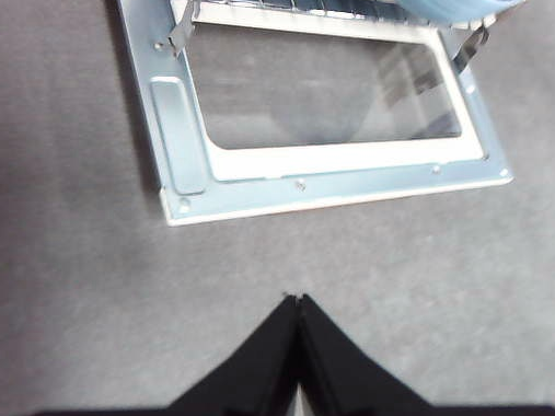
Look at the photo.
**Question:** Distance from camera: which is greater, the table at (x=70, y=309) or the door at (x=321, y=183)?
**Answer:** the door

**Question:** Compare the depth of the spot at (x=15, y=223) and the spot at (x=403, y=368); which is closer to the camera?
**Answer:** the spot at (x=15, y=223)

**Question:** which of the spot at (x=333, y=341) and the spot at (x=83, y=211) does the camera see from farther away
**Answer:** the spot at (x=83, y=211)

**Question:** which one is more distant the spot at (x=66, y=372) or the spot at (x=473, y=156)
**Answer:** the spot at (x=473, y=156)

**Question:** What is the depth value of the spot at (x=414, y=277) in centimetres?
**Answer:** 38.4 cm

